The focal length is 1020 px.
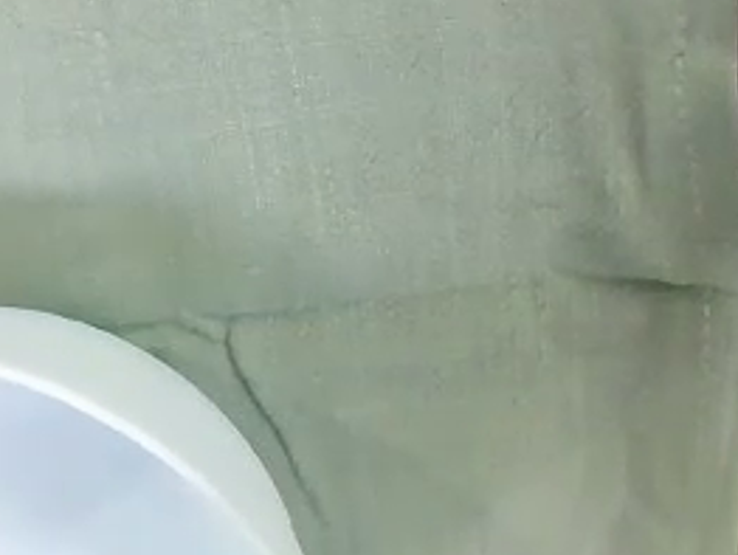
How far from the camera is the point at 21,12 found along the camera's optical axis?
151 millimetres

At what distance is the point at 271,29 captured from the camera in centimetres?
15.0

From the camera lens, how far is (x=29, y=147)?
6.44 inches

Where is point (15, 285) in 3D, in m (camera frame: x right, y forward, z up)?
(-0.063, 0.177, -0.001)

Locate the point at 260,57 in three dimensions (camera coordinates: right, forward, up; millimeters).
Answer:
(-16, 153, 34)

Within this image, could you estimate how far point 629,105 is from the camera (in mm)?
149

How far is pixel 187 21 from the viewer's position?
151mm

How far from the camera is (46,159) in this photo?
6.47 inches

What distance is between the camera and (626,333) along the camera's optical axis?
0.17 m

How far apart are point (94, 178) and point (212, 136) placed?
22 millimetres

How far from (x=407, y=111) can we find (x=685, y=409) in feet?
0.23

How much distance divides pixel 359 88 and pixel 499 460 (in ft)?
0.24

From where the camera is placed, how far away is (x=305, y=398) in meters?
0.18

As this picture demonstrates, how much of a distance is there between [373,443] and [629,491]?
0.05 metres

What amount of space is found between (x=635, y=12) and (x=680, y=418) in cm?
7.2

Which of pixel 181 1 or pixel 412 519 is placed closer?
pixel 181 1

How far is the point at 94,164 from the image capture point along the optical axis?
0.539 ft

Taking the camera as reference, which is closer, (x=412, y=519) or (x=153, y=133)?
(x=153, y=133)

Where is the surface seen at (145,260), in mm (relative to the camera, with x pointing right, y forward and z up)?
(-38, 172, 3)

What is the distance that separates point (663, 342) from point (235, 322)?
7.3 centimetres
